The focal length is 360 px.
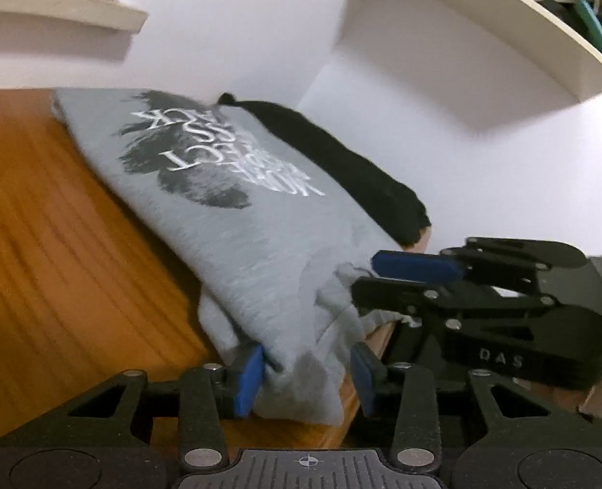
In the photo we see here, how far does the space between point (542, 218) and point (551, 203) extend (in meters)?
0.041

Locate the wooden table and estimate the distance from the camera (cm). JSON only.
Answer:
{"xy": [11, 247], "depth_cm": 14.8}

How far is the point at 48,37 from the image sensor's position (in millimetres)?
238

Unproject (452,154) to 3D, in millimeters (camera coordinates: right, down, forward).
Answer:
(322, -197, 722)

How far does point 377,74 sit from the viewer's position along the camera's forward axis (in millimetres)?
727

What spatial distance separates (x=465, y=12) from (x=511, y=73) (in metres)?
0.162

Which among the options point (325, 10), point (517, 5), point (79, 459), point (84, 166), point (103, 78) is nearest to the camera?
point (79, 459)

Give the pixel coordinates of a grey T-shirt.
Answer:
[253,233]

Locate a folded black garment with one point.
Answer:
(350, 170)

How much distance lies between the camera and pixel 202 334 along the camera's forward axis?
18.3 cm

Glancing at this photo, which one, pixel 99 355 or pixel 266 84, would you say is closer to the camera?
pixel 99 355

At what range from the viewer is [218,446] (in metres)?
0.064

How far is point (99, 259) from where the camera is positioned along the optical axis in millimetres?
180

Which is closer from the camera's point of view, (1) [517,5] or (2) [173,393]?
(2) [173,393]

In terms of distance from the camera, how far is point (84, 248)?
0.587 feet

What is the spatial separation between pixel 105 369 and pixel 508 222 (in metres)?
0.800

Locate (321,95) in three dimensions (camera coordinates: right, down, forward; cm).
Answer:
(4.6, -33.6, 77.6)

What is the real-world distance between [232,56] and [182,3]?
15.7cm

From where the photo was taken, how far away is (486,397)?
0.250ft

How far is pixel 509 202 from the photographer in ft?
2.302
